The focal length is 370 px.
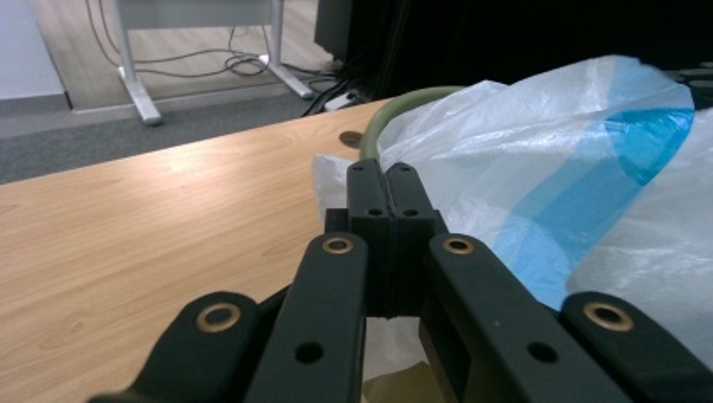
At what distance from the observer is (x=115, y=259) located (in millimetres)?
331

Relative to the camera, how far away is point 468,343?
6.0cm

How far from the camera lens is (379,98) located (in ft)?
5.841

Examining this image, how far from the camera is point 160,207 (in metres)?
0.387

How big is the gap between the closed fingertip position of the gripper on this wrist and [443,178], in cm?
4.4

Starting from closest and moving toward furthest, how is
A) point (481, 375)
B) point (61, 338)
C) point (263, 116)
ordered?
point (481, 375) → point (61, 338) → point (263, 116)

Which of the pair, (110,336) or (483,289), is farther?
(110,336)

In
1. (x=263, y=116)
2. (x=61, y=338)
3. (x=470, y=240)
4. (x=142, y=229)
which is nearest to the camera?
(x=470, y=240)

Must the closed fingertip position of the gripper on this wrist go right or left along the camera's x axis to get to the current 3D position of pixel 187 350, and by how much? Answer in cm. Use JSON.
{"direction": "left", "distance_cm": 2.9}

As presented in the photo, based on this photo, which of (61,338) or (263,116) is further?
(263,116)

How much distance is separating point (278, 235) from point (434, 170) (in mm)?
277

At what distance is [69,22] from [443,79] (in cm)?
207.0

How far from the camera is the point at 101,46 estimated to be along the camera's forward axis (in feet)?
6.142

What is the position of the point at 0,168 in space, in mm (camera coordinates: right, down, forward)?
(-1164, -108, 1187)

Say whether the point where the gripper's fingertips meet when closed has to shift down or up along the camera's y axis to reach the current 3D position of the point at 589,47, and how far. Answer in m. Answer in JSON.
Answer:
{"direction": "up", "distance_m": 0.471}

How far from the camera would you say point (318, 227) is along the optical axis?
408 millimetres

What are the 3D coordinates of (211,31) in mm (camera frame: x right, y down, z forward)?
(-933, -1096, 2326)

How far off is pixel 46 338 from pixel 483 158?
0.333 m

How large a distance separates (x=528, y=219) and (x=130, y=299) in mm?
315

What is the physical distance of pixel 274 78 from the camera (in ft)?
6.634

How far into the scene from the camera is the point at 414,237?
0.087 meters

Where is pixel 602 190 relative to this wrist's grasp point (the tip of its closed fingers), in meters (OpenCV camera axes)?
(0.089, 0.000, 0.030)

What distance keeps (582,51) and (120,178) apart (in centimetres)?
129.8

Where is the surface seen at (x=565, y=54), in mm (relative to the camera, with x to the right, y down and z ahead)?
(685, -482, 1185)

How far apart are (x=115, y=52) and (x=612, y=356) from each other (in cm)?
235.0

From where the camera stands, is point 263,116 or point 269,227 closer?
point 269,227

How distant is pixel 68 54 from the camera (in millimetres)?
1764
